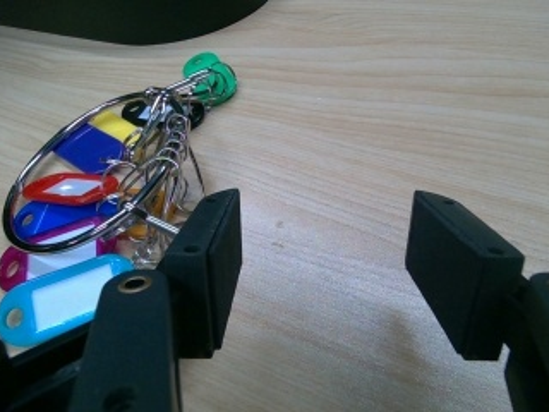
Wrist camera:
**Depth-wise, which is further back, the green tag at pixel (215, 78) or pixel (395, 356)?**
green tag at pixel (215, 78)

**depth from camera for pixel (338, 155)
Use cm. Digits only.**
16.3

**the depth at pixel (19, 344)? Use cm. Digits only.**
12.6

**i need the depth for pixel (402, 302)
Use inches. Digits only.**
4.7

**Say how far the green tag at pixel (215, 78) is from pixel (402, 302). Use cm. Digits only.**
14.3

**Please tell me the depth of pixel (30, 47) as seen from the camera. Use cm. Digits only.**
26.7

